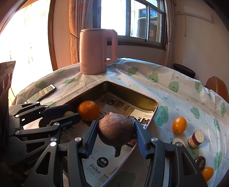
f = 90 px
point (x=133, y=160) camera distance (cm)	11.6
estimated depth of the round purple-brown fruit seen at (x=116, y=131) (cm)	9.4
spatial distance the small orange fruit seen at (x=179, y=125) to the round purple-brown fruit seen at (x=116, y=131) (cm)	14.0
